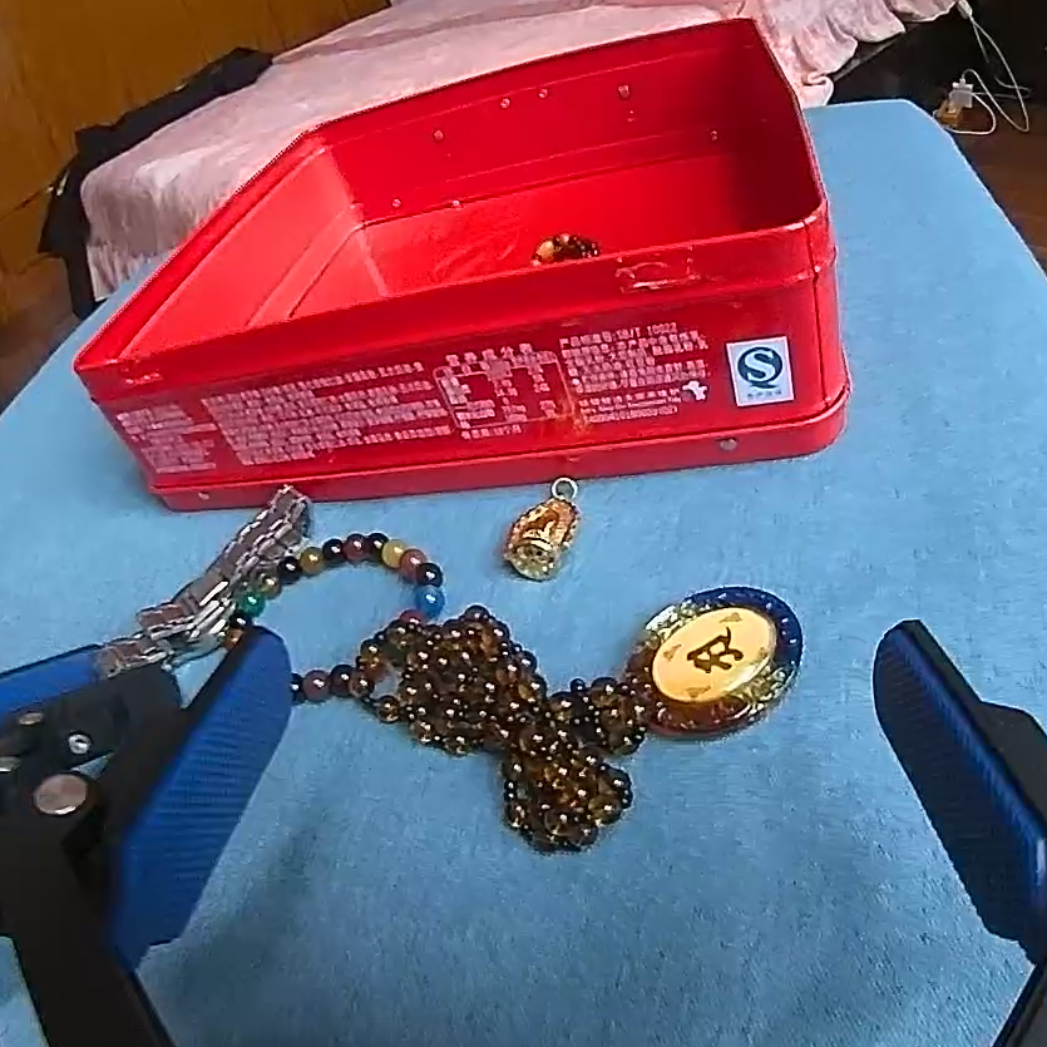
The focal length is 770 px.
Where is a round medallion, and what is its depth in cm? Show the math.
Position in the image: (717, 656)
Edge pixels: (654, 692), (797, 620)
Apparent span = sqrt((797 - 654)^2 + (692 - 620)^2) = 160 px
Real span ≈ 3.4 cm
Depth = focal length * real span / apparent span = 770 * 3.4 / 160 = 16.4 cm
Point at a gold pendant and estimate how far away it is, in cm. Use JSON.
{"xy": [543, 532], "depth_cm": 19.4}
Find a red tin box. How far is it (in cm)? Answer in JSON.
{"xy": [363, 327], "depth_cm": 19.1}
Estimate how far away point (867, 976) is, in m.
0.100
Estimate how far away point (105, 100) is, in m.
2.518
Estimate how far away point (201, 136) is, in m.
1.188
